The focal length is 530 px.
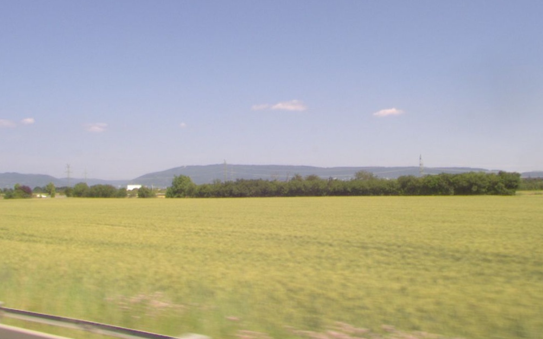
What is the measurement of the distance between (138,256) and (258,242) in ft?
23.0

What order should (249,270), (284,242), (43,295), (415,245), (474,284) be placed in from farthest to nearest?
(284,242), (415,245), (249,270), (474,284), (43,295)

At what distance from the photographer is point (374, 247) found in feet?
71.4

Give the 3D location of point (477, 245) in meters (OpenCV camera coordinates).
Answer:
(8.78, 3.12, 22.62)

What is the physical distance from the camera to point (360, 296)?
31.8ft

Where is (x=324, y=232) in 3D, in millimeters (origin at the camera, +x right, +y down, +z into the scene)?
(2884, 3352, 29173)

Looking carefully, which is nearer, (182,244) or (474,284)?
(474,284)

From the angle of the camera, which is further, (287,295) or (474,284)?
(474,284)

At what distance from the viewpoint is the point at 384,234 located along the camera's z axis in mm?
26881

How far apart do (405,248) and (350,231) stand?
8402 millimetres

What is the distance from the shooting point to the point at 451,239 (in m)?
25.1

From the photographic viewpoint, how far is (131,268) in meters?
13.1

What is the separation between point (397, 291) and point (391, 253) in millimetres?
10466

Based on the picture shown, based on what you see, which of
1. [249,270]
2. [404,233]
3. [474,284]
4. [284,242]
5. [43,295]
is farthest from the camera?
[404,233]

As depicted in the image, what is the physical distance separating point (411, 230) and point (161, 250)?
50.1ft

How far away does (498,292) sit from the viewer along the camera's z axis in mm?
11032

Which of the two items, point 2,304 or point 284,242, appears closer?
point 2,304

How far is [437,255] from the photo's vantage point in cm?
1956

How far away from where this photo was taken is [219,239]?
2577cm

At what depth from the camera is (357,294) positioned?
974 centimetres

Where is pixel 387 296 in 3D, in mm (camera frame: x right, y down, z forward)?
(2123, 2246, 9641)

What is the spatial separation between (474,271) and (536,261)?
14.3 ft

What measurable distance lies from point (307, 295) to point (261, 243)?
13.6 metres
